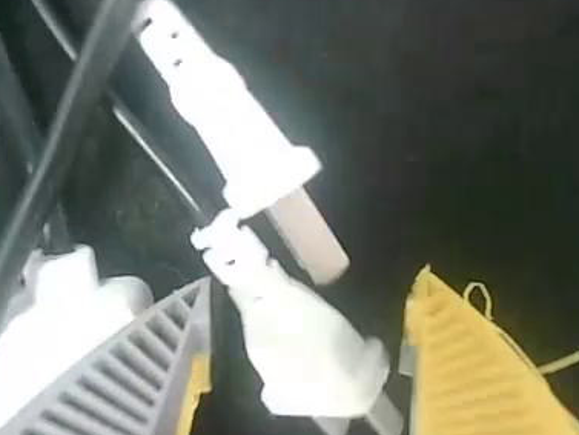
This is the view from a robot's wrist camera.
(1) Can you measure pixel x=6, y=345 to the white two-prong plug at pixel x=306, y=361?
Solution: 4.7 cm
(2) Given 6 cm, is pixel x=191, y=5 nearer the camera than that?
Solution: no
(3) Check whether the distance from the camera to the white two-prong plug at pixel x=306, y=361 is below 7 cm.
Solution: no
